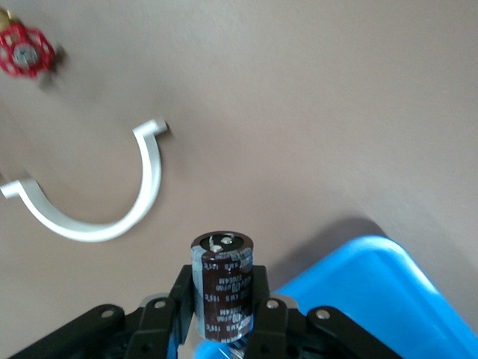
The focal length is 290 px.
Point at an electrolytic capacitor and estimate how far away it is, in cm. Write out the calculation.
Position in the image: (222, 262)
Edges: (222, 232), (222, 342)
Size in the image = 342 − 232 = 110 px
Real size ≈ 5.1 cm
Distance from the camera = focal length × real size / size in the image = 290 × 5.1 / 110 = 13.4 cm
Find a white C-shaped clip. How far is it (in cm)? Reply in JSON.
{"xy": [98, 232], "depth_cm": 30.9}
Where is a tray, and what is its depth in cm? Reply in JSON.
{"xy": [373, 287], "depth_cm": 30.7}
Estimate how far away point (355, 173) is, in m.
0.288
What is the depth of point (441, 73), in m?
0.261
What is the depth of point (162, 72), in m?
0.291
